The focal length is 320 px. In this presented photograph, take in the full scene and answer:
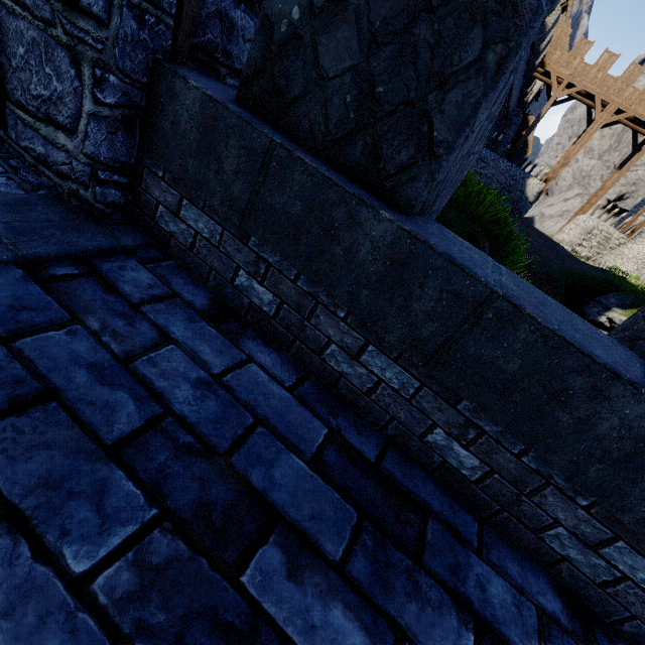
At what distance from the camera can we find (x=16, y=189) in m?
1.99

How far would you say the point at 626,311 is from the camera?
50.2 feet

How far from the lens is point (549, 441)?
1.54 m

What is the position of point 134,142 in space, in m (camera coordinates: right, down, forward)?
(-1.22, -1.17, 2.10)

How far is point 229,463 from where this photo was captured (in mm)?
1389

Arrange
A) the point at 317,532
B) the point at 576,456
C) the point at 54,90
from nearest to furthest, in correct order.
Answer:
the point at 317,532 < the point at 576,456 < the point at 54,90

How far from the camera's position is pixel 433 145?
1622 mm

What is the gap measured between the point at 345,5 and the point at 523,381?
6.68 feet

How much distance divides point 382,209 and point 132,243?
1.65 meters

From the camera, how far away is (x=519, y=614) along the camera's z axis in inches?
58.0

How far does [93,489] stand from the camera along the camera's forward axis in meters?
1.08

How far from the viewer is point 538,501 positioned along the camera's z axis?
166cm

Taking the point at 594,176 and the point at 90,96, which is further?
the point at 594,176

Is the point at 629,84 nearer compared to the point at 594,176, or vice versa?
the point at 629,84

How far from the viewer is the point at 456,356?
5.30ft

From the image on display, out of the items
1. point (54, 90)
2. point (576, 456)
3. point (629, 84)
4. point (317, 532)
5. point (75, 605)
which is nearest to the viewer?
point (75, 605)

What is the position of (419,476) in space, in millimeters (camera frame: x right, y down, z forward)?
(550, 869, 1824)

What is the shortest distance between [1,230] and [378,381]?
217 centimetres

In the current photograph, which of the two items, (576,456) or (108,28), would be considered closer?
(576,456)

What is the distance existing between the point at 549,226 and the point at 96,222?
66172 millimetres

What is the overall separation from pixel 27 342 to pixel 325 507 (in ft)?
4.71

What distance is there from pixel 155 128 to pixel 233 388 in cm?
169

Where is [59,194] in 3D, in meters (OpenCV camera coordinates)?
(-1.75, -0.86, 2.15)
